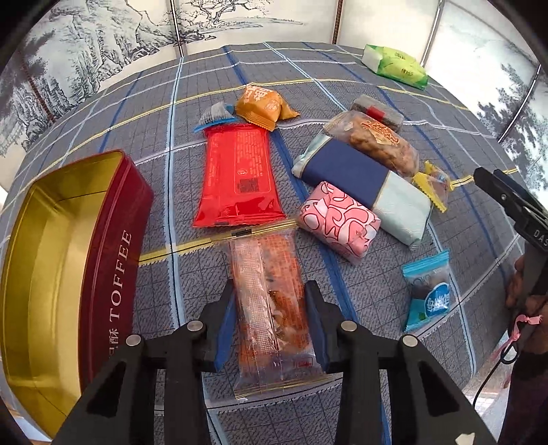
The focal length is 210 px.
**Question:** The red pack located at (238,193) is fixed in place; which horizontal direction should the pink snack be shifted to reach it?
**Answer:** Left.

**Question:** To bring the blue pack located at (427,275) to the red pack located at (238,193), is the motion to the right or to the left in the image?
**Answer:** Left.

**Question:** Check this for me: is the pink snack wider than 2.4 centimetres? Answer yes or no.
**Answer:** Yes.

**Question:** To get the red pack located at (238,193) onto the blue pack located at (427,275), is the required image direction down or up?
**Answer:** Down.

